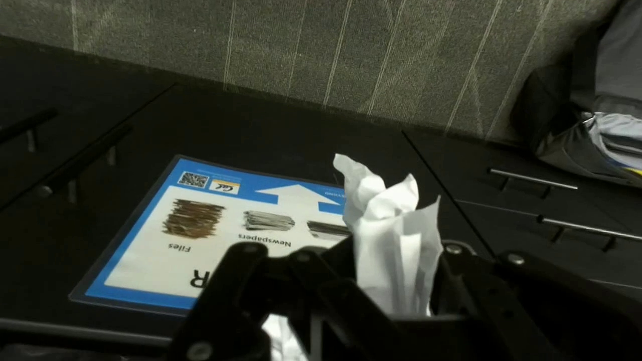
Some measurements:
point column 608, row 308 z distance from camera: 10.6 centimetres
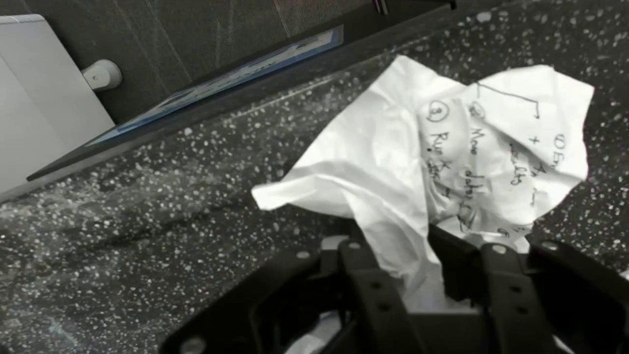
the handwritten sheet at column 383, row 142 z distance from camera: 13.0 centimetres
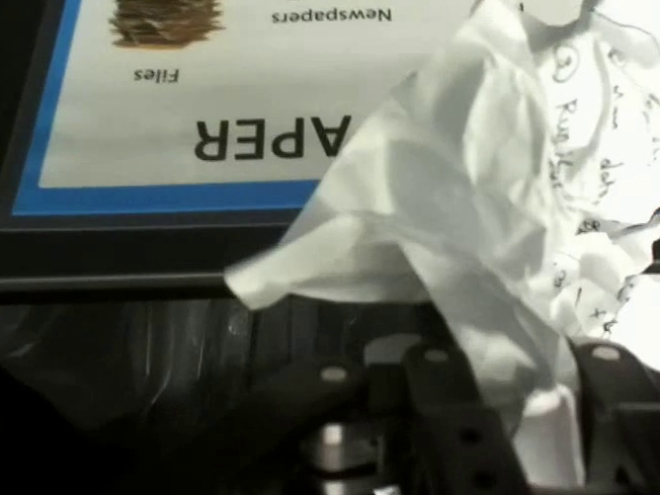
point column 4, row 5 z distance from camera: 30.0 centimetres
